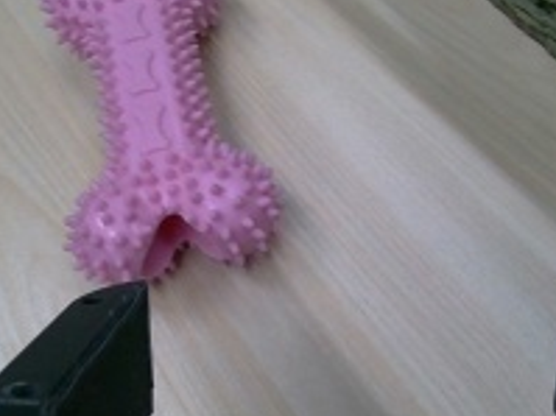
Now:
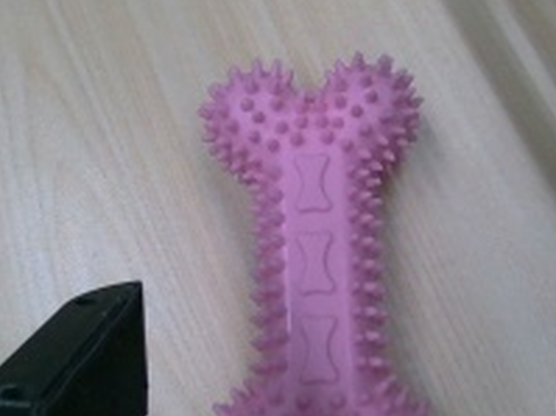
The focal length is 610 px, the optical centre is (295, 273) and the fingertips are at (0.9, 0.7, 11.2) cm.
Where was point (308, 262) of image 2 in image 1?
[135, 73]
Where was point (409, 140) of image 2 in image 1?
out of view
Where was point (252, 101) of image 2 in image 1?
out of view
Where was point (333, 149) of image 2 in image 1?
out of view
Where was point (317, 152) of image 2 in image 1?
[133, 3]
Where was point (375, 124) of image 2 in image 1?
out of view
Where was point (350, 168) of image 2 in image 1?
[162, 8]
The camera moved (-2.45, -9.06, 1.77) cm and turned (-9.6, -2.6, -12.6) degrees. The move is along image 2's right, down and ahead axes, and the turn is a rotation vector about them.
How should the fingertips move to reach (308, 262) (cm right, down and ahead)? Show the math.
Same point in image 1: (135, 73)
Lens distortion: small
With the camera's turn undone = (135, 73) rotated by (9.6, 2.6, 12.6) degrees = (215, -75)
Shift in y = -75 - 262 = -337 px
Pixels from centre = -75 - 273 = -348 px
Depth = (focal length × move down - pixels from centre × move ahead) / shift = (610 × (-9.06) - (-348) × 1.77) / (-337) = (-5526.6 - (-615.96)) / (-337) = -4910.64 / (-337) = 14.6 cm
Right of the camera = (x - centre x) × depth / focal length = (308 - 295) × 14.6 / 610 = 0.3 cm
Down from the camera = (y - centre y) × depth / focal length = (262 - 273) × 14.6 / 610 = -0.3 cm
Offset = (right, down, depth) - fingertips = (0.3, -0.3, 14.6) - (0.9, 0.7, 11.2) = (-0.6, -1.0, 3.4) cm
Between the fingers? no
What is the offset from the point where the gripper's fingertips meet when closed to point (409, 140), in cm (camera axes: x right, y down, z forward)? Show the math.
Same point in image 1: out of view, so can't triangulate
Depth by eye ≈ 16.5 cm
Right of the camera = (x - centre x) × depth / focal length = (409 - 295) × 16.5 / 610 = 3.1 cm
Down from the camera = (y - centre y) × depth / focal length = (140 - 273) × 16.5 / 610 = -3.6 cm
Offset = (right, down, depth) - fingertips = (3.1, -3.6, 16.5) - (0.9, 0.7, 11.2) = (2.2, -4.3, 5.3) cm
Between the fingers? no
